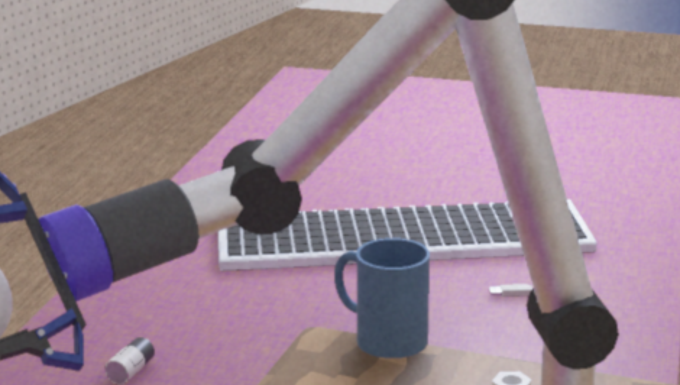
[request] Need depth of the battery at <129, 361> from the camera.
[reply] Roughly 1.33 metres.
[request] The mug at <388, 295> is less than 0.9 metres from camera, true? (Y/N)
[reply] N.
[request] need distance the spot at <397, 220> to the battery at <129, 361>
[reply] Roughly 0.43 metres.
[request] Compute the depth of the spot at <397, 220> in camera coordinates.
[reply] Roughly 1.64 metres.
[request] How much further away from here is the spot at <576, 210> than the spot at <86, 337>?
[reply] Roughly 0.26 metres.
